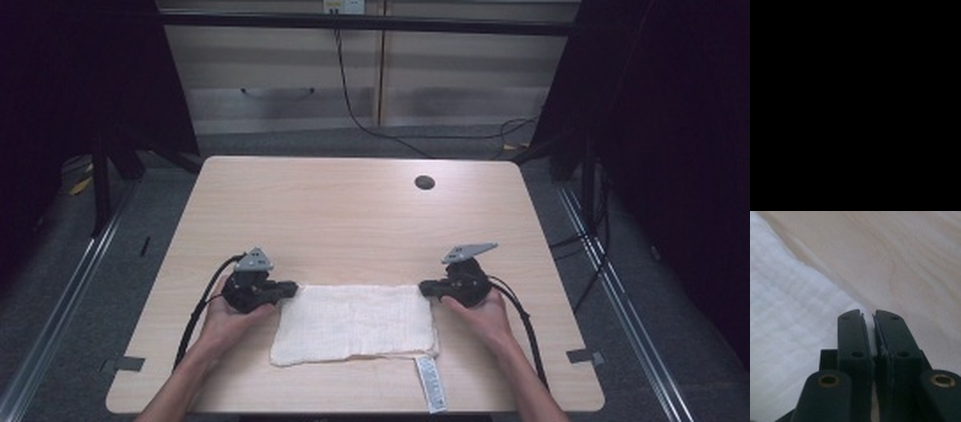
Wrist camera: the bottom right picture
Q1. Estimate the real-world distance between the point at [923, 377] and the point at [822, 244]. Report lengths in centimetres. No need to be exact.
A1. The estimated distance from the point at [822, 244] to the point at [923, 377] is 10 cm.

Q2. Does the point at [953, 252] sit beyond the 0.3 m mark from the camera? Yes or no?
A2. No

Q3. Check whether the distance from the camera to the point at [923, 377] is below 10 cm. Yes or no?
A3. Yes

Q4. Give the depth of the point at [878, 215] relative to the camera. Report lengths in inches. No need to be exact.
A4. The camera sees the point at [878, 215] at a depth of 6 in.

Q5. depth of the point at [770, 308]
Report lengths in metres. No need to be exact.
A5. In this image, the depth of the point at [770, 308] is roughly 0.12 m.

